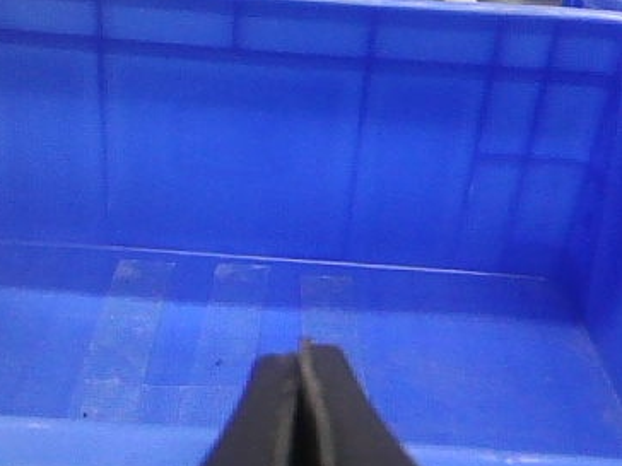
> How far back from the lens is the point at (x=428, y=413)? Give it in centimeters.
38.9
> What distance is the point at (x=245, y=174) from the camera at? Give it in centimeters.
45.2
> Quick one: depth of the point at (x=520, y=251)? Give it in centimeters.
47.8
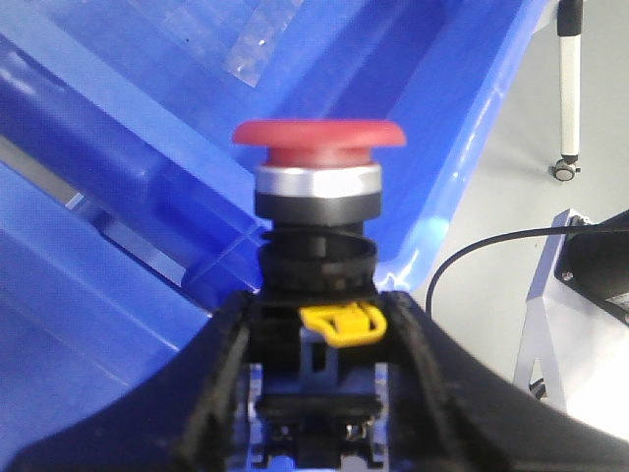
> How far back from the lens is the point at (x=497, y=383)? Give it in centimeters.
7.7
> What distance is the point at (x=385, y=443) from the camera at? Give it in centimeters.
10.3
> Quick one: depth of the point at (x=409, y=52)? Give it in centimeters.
47.9
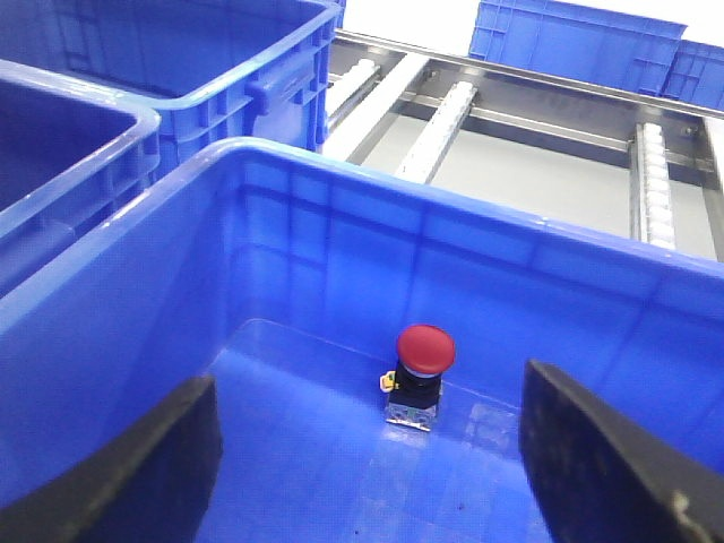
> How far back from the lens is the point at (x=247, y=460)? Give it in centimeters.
35.6
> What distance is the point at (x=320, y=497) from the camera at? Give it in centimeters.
34.3
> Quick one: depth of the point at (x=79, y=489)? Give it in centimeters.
7.5
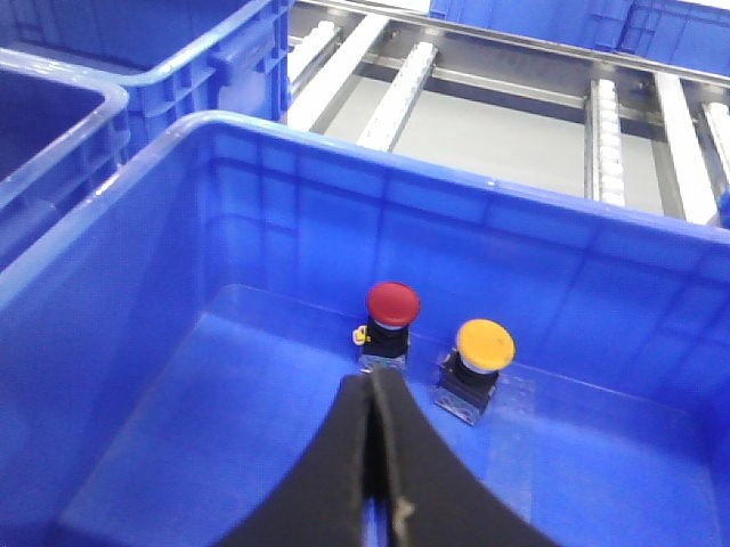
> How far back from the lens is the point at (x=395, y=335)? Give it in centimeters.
39.3
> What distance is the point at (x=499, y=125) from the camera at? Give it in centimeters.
86.1
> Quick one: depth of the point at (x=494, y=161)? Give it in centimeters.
77.6
